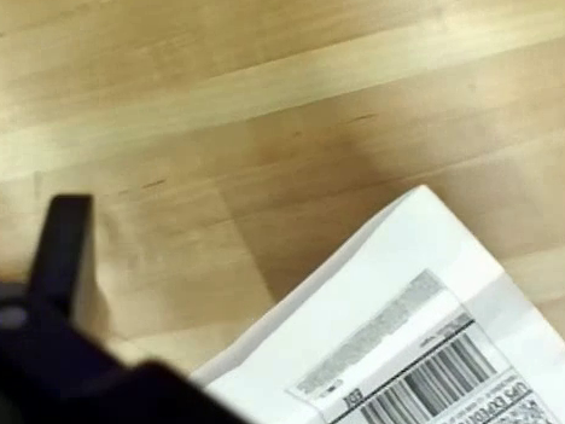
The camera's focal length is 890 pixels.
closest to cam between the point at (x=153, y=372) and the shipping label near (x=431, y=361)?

point at (x=153, y=372)

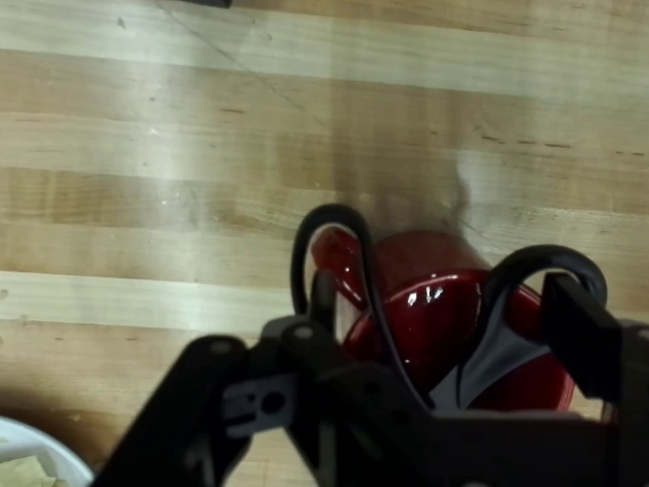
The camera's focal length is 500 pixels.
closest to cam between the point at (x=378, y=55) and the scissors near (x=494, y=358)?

scissors near (x=494, y=358)

